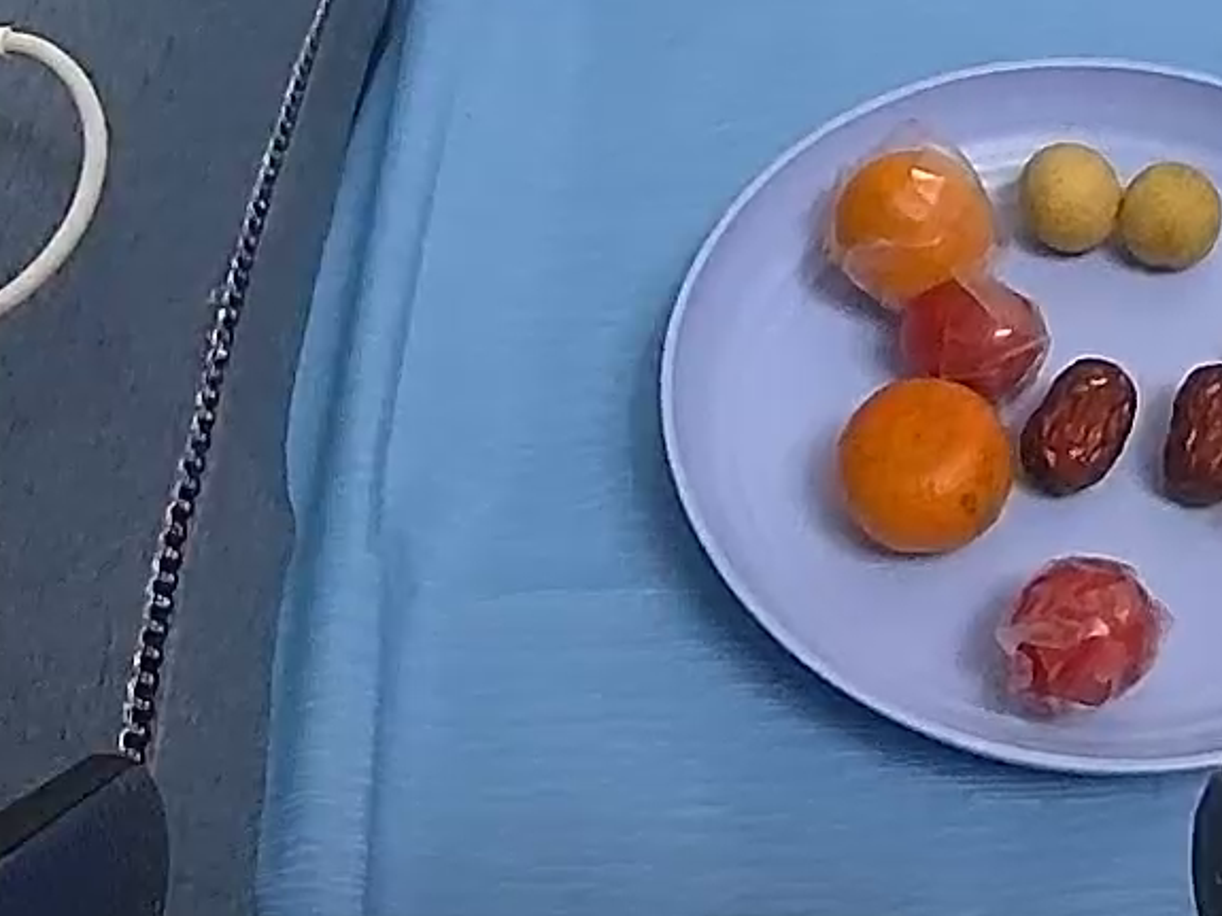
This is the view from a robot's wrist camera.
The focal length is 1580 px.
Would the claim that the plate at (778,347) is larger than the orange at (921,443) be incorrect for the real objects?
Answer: no
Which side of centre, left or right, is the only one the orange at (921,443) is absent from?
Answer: left
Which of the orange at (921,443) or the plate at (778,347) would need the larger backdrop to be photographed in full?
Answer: the plate
